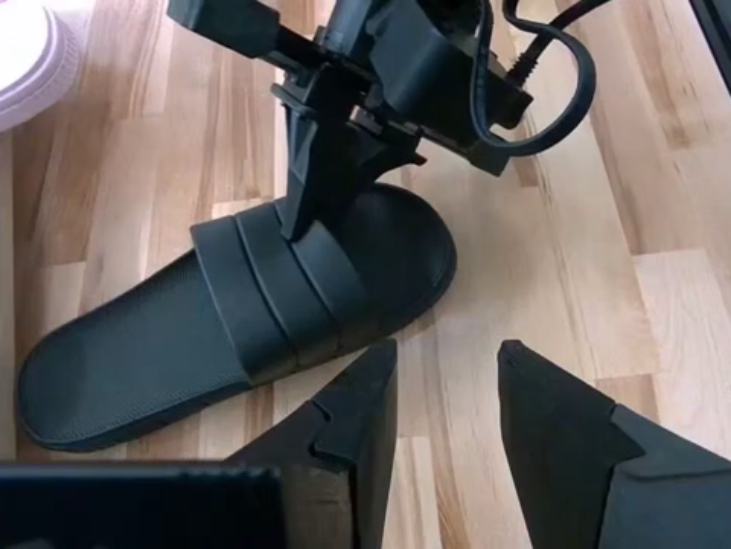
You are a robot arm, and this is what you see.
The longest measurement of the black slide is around 10 inches.
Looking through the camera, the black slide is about 9 inches away.
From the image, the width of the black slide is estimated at 4 inches.
